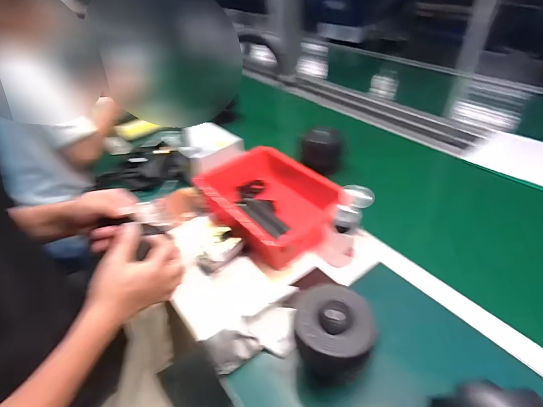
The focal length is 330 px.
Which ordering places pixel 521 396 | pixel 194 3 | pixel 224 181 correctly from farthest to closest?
pixel 194 3, pixel 224 181, pixel 521 396

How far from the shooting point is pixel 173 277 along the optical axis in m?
0.454

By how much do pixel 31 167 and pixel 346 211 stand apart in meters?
0.867

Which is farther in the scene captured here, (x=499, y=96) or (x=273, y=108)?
(x=273, y=108)

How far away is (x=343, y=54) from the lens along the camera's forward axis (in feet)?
5.945

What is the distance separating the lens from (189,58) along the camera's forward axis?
1887mm

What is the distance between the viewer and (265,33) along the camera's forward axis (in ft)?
4.383

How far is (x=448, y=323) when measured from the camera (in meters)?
0.526

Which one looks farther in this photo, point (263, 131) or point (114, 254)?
point (263, 131)

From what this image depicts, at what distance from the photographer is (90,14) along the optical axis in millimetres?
1501

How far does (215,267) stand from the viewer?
0.639 metres

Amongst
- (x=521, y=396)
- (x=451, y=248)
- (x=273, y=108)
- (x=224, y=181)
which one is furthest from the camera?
(x=273, y=108)

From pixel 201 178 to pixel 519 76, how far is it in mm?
1510

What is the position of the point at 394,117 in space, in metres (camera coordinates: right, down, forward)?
(0.451, -0.315, 1.206)

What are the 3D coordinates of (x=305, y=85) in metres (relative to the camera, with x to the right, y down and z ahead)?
(0.142, -0.498, 1.387)

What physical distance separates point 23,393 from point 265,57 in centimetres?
134.0

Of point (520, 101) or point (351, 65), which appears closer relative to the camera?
point (520, 101)

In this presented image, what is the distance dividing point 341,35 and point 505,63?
2.559 ft

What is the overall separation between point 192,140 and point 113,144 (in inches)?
12.08

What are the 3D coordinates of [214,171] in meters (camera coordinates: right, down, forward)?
(-0.141, -0.080, 0.816)

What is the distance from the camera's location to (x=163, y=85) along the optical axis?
6.163ft

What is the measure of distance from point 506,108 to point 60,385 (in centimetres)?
152.1

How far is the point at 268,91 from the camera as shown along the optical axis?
4.793 ft
